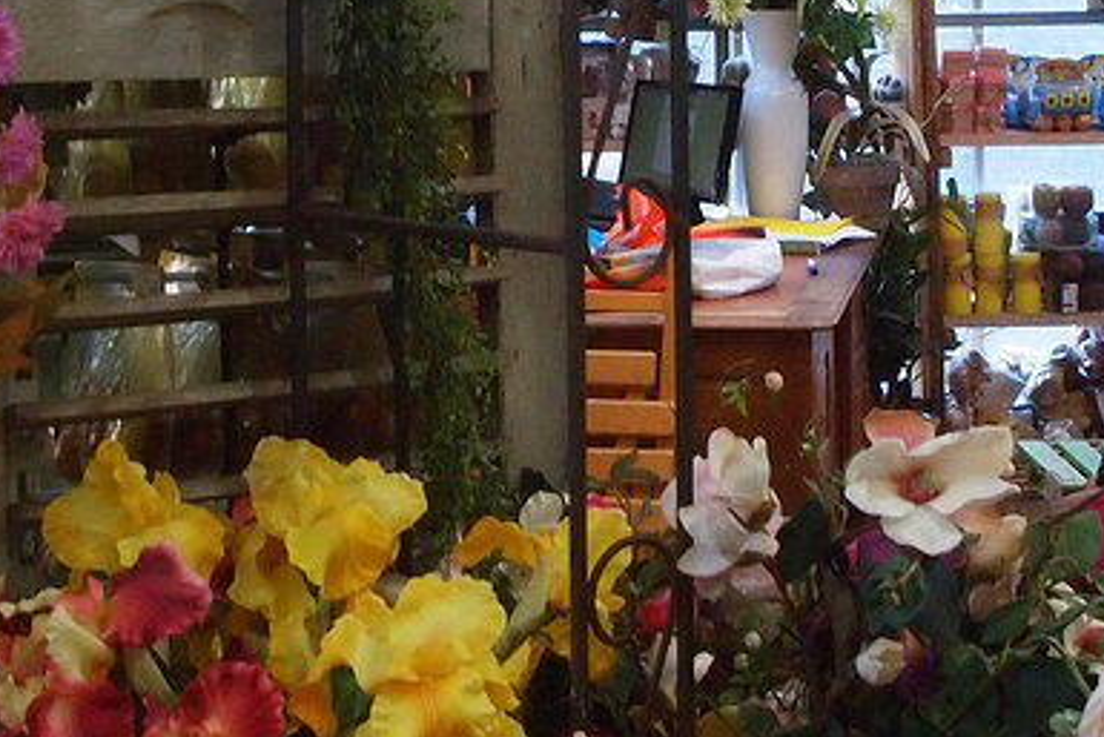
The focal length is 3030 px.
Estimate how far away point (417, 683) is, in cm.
185.9
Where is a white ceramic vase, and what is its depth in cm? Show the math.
Position in the image: (772, 113)
Endpoints: (772, 4), (775, 222)
Size in the image = √((775 − 772)² + (222 − 4)²) = 218 px
True size ≈ 35.7 cm
Distance = focal length × true size ÷ size in the image = 3030 × 35.7 ÷ 218 = 496.2 cm
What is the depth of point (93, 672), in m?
1.89
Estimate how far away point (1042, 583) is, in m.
2.06
